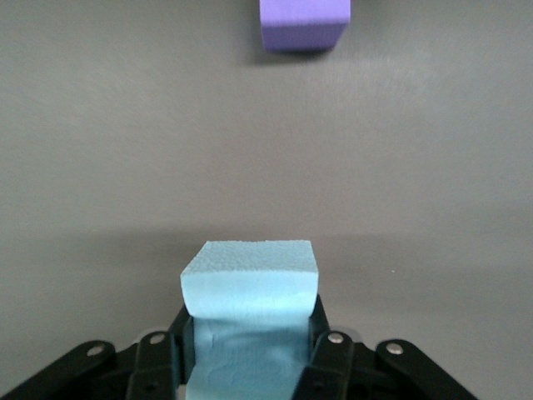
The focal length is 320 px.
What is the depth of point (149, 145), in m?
0.29
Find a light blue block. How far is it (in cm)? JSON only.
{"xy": [251, 291], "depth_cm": 13.4}
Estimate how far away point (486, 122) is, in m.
0.28
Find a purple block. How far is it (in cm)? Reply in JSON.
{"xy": [295, 25], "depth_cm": 22.5}
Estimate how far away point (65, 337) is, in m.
0.32
